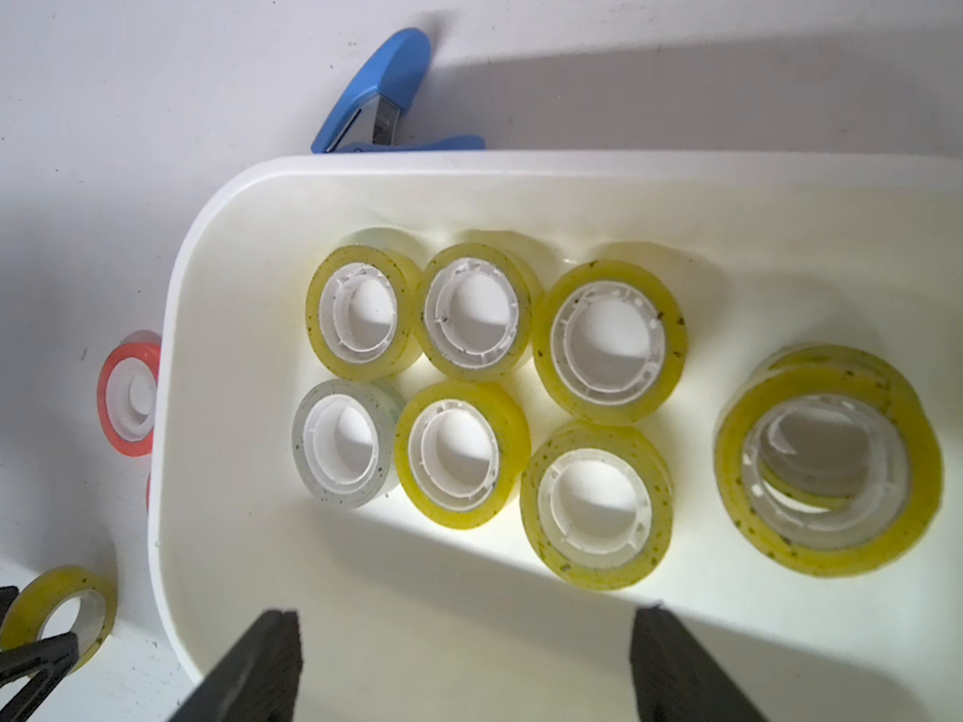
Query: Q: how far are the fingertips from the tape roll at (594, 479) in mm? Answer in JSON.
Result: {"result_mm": 105}
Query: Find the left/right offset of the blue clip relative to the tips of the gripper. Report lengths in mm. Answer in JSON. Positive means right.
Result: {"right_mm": -33}
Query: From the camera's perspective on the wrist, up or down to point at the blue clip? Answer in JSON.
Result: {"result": "up"}
